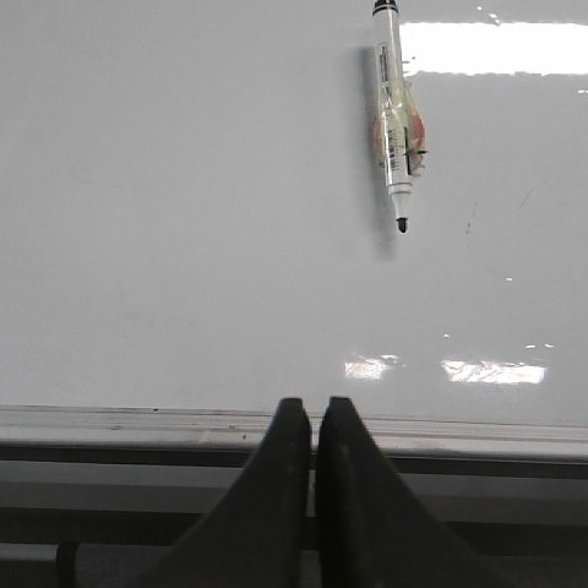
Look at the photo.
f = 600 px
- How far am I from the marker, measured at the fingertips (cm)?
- Close to 24 centimeters.
